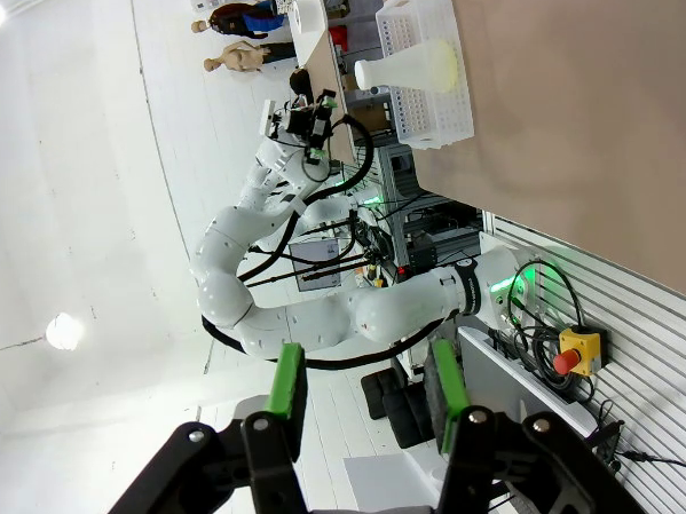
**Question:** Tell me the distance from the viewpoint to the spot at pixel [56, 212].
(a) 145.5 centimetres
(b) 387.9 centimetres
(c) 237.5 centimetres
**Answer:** b

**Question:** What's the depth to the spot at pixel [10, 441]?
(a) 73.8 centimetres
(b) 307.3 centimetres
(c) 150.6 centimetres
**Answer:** b

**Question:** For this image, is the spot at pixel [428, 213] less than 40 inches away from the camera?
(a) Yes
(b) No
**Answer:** b

